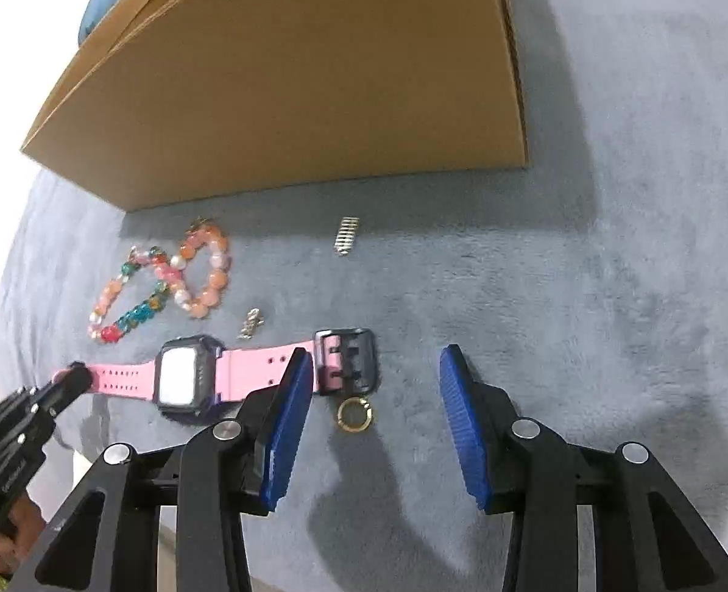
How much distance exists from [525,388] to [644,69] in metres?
0.148

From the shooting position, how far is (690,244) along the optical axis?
89 millimetres

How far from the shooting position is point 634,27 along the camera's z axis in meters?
0.113

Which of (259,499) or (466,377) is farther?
(466,377)

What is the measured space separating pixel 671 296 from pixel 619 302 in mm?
19

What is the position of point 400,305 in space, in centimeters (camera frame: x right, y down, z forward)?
(1.3, 0.3, 12.9)

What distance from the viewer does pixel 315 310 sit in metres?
0.143

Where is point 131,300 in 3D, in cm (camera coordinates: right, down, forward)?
(-14.8, 0.6, 20.6)

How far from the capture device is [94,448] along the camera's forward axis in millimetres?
199

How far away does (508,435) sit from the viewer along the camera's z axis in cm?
7.2

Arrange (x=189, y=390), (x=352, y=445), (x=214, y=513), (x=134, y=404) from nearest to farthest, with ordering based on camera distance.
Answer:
(x=214, y=513) < (x=352, y=445) < (x=189, y=390) < (x=134, y=404)

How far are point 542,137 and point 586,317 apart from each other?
0.071 meters

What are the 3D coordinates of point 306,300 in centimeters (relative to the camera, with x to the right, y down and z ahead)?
(-2.2, 0.2, 14.6)

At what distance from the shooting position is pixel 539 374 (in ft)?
0.336

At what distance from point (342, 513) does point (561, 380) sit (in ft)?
0.280

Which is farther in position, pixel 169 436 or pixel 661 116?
pixel 169 436

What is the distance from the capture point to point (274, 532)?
0.412 ft

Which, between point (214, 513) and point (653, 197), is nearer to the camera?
point (214, 513)

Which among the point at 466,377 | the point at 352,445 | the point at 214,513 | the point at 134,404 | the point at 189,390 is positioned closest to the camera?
the point at 214,513

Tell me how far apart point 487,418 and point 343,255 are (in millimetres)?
86

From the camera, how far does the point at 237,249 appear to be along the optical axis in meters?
0.171

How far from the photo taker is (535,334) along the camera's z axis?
0.106m

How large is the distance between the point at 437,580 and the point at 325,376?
8.3 centimetres
